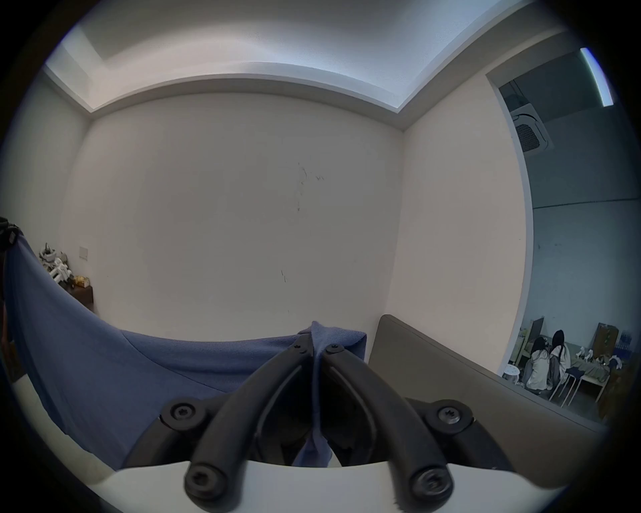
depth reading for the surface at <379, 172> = 1153 mm
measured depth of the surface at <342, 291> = 1125 mm
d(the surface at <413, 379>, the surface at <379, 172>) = 1230 mm
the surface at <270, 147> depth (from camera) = 1015 mm
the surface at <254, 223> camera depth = 1016 mm
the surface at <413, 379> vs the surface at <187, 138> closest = the surface at <413, 379>
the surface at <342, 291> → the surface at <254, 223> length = 650 mm
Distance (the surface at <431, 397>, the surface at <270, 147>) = 1549 mm
